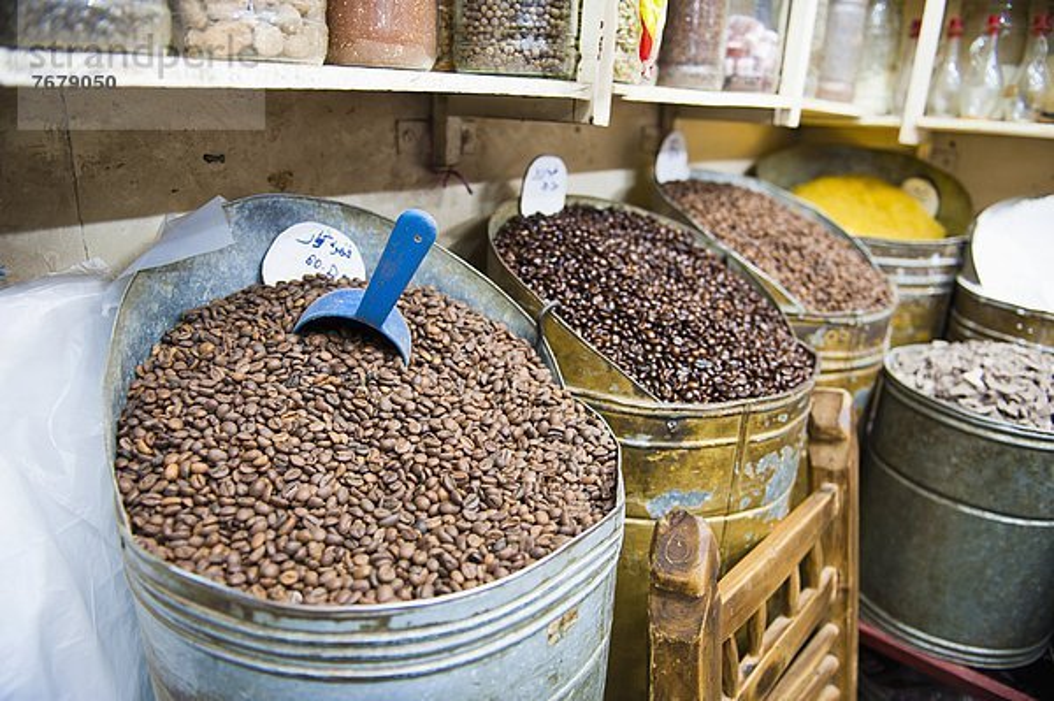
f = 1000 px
Give the true size of the white price tag at [311, 255] along its longest axis. Report lengths in cm. Just the number.
9

Next, the distance between the galvanized metal bucket at [956, 529] and the blue plastic scoop at [382, 285]. Report lengths in cm. Just the number.
86

Tell me which of the galvanized metal bucket at [956, 529] and the blue plastic scoop at [382, 285] sits nearer to the lens.
blue plastic scoop

